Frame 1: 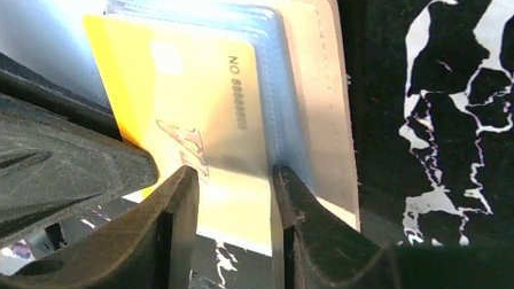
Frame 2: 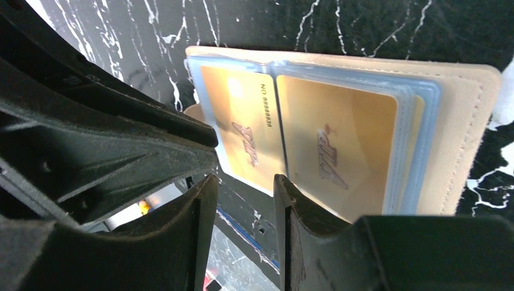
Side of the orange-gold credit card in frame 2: right.
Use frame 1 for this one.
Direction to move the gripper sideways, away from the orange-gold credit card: right.
